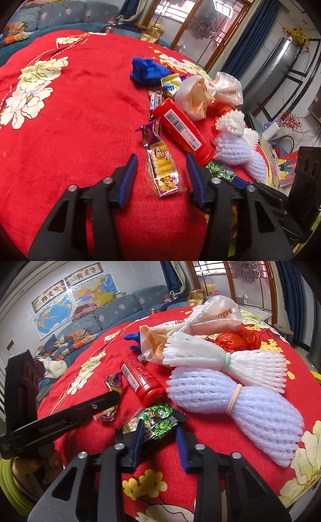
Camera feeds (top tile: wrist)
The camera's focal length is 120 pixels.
- Looking at the red tube at (180, 128), how wide is it?
1: 1.1 in
2: 0.7 in
3: 0.2 in
4: 0.4 in
- 1
- What depth would a depth sensor at the camera report for the blue glove at (148, 70)?
1: 7.9 in
2: 3.7 in
- 1
- How far does the camera sit from the red tube at (180, 128)?
1: 2.7 in
2: 1.3 in
3: 0.6 in
4: 5.6 in
- 4
